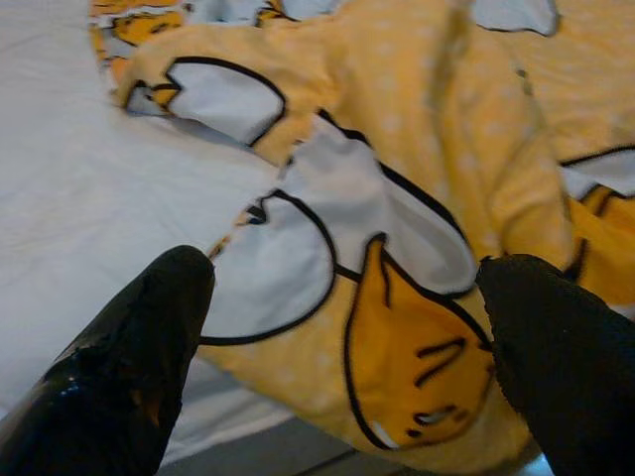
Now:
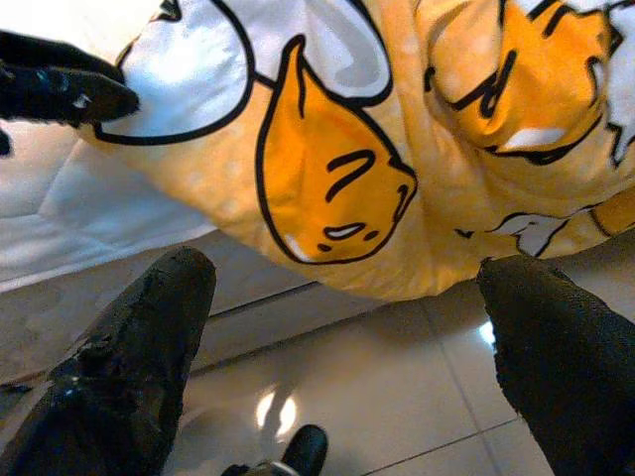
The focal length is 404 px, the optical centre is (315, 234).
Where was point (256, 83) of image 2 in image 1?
[340, 277]
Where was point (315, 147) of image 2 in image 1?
[401, 334]
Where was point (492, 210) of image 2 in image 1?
hidden
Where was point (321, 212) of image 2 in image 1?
[410, 398]
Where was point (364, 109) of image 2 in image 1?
[454, 301]
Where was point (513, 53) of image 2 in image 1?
[584, 240]
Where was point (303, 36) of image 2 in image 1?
[384, 234]
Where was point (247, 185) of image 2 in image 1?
[335, 376]
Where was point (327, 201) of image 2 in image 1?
[417, 387]
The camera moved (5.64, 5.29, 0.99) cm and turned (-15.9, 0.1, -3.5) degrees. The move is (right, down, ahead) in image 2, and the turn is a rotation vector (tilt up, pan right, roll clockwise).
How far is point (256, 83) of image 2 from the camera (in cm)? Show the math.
Match in image 1: (340, 277)
Lens distortion: small
With the camera's turn undone = (340, 277) rotated by (15.9, -0.1, 3.5) degrees = (340, 166)
Shift in x = 340 − 256 = 84 px
Pixels from centre = 340 − 315 = 25 px
Depth = (focal length × move right − pixels from centre × move ahead) ÷ shift = (404 × 5.64 − 25 × 0.99) ÷ 84 = (2278.56 − 24.75) ÷ 84 = 2253.81 ÷ 84 = 26.8 cm
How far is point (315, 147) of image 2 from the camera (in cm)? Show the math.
Match in image 1: (401, 334)
Lens distortion: small
With the camera's turn undone = (401, 334) rotated by (15.9, -0.1, 3.5) degrees = (395, 225)
Shift in x = 395 − 315 = 80 px
Pixels from centre = 395 − 315 = 80 px
Depth = (focal length × move right − pixels from centre × move ahead) ÷ shift = (404 × 5.64 − 80 × 0.99) ÷ 80 = (2278.56 − 79.2) ÷ 80 = 2199.36 ÷ 80 = 27.5 cm
